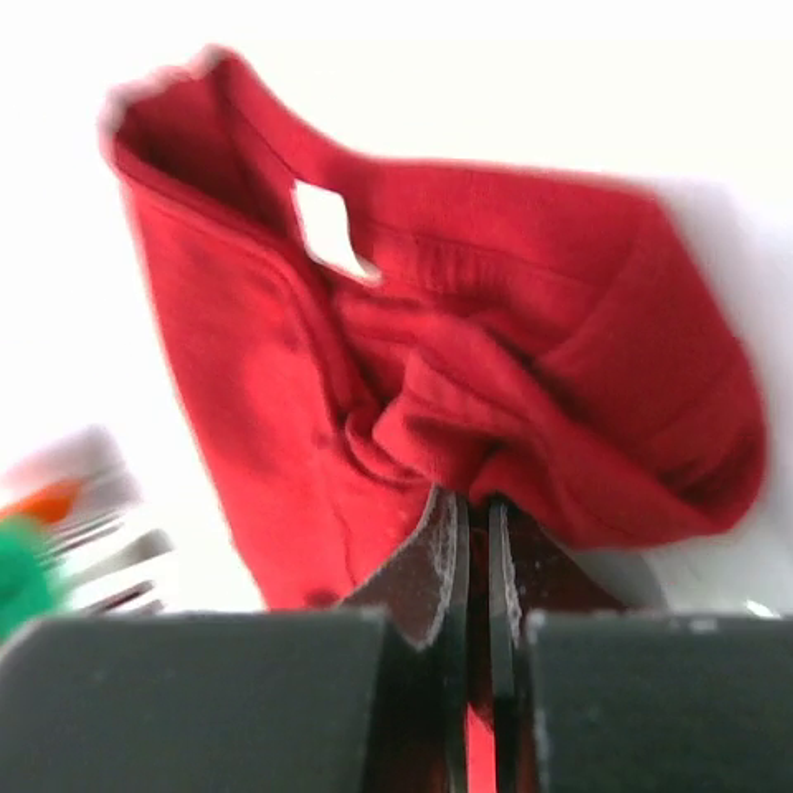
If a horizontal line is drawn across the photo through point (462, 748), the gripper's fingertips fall above it.
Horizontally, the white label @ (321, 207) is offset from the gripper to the left.
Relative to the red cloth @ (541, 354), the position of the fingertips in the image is lower.
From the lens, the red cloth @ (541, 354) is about 11.4 cm away.
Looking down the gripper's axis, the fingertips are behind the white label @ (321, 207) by 4.8 cm.
